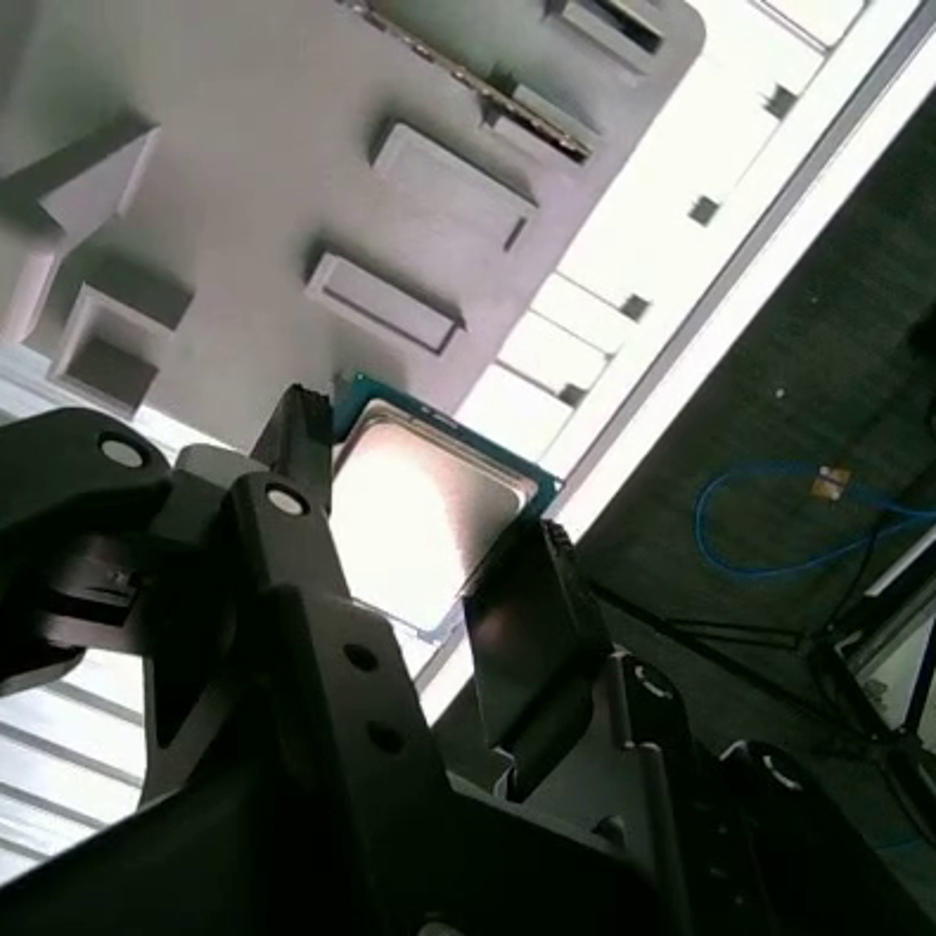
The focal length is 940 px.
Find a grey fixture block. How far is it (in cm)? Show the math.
Position in the image: (342, 285)
Endpoints: (313, 271), (451, 344)
Apparent size = √((451 − 313)² + (344 − 271)²) = 156 px
Real size ≈ 5.6 cm
Depth = focal length × real size / apparent size = 940 × 5.6 / 156 = 33.7 cm
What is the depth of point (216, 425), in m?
0.370
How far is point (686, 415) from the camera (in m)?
1.292
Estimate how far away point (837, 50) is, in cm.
30.3
